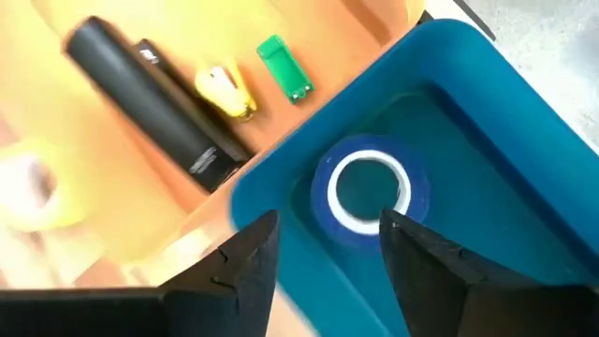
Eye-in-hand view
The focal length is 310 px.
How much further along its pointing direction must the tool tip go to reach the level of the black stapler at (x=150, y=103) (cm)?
approx. 5.9 cm

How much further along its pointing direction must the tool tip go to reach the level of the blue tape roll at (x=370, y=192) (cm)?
approx. 6.8 cm

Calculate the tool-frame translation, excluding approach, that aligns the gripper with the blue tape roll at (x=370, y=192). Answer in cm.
2.9 cm to the right / 2.0 cm down

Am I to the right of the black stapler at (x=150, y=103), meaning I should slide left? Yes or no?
yes

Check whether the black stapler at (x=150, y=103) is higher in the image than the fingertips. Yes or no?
yes

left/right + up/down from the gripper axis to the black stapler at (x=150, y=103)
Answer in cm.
8.8 cm to the left / 3.3 cm up

